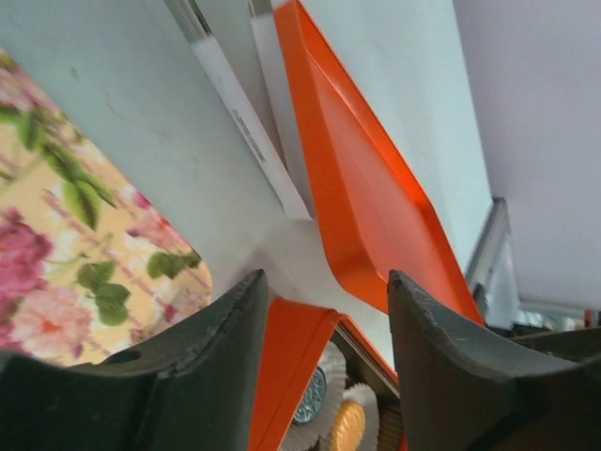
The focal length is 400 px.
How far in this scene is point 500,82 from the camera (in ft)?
2.10

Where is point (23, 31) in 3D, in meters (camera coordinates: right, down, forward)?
(-0.120, -0.084, 0.184)

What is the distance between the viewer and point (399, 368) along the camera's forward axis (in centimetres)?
11.5

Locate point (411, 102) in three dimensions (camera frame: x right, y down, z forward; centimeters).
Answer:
(13.1, -14.4, 46.5)

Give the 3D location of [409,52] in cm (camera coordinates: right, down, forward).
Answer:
(12.7, -20.0, 45.7)

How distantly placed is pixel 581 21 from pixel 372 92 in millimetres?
374

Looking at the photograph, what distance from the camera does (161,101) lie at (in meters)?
0.23

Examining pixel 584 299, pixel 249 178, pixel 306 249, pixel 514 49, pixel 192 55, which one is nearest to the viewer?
pixel 192 55

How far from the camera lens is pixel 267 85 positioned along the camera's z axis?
0.29m

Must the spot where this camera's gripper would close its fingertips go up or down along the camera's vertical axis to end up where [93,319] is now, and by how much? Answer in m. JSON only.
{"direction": "down", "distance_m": 0.029}

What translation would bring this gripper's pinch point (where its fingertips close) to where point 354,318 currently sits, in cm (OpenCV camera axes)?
(4.4, 7.4, 24.5)

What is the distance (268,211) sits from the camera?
299mm

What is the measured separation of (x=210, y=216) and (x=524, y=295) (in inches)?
35.53

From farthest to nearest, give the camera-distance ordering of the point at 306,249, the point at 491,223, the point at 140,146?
1. the point at 491,223
2. the point at 306,249
3. the point at 140,146

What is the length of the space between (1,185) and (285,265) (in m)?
0.18

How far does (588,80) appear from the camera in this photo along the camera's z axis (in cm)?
56.8

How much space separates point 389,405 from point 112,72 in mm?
371

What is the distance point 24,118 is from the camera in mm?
181

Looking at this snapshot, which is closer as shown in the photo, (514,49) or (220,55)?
(220,55)

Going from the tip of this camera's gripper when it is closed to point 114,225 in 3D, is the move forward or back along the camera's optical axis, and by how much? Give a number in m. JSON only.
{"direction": "forward", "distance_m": 0.065}

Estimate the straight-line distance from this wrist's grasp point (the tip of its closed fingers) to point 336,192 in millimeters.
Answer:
54

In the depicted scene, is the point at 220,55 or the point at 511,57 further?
the point at 511,57

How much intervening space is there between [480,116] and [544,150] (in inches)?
4.96

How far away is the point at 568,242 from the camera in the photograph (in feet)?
2.52

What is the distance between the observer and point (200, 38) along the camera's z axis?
248 millimetres

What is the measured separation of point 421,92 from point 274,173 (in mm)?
280

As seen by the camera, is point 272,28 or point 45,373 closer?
point 45,373
